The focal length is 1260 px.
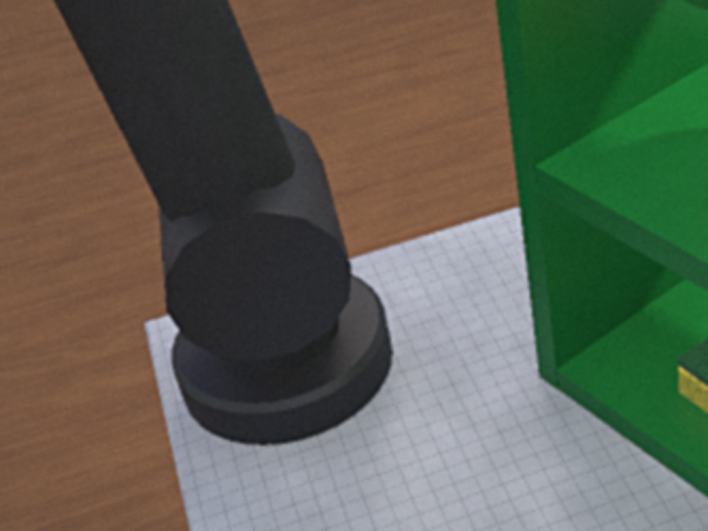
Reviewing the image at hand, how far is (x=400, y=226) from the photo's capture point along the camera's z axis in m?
1.997

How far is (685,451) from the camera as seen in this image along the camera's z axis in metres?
0.669

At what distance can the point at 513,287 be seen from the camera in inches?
32.43

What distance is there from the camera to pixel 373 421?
753 millimetres

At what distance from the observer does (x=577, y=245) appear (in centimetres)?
69.4

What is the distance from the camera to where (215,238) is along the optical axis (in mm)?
665

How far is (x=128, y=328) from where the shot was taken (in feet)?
6.294
